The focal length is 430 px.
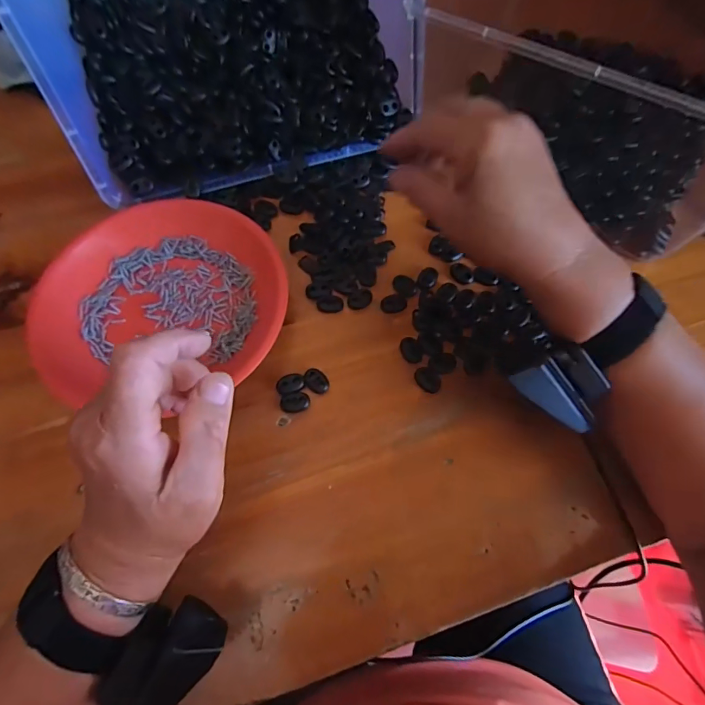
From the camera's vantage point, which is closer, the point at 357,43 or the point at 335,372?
the point at 335,372

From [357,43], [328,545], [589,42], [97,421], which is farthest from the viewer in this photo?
[589,42]

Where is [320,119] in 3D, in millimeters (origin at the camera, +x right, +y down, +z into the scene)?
(-30, -216, 400)

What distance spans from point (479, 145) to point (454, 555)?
256 millimetres

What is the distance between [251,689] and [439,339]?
27.0 centimetres

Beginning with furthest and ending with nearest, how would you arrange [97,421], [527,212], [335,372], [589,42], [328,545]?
[589,42] → [335,372] → [328,545] → [527,212] → [97,421]

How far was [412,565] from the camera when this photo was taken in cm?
29.1

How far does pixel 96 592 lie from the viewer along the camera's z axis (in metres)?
0.207

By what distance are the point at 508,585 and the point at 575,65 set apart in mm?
340

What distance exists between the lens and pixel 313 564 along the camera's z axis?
29.0cm

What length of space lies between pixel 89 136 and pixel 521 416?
41.6 cm

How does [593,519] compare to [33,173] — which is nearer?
[593,519]

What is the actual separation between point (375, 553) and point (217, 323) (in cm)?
21.3

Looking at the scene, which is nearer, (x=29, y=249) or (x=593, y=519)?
(x=593, y=519)

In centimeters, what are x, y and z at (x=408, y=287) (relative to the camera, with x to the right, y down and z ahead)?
(4.8, -5.6, 37.3)

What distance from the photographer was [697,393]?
9.63 inches

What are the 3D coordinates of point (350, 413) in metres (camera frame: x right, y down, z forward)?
(-0.002, 0.047, 0.331)

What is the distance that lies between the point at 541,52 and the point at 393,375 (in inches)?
9.41

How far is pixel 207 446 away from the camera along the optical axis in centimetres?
20.0

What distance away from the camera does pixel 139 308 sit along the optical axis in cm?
36.4

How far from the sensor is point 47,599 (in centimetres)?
21.0

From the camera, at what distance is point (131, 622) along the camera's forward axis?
0.216 meters

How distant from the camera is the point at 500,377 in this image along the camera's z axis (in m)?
0.338
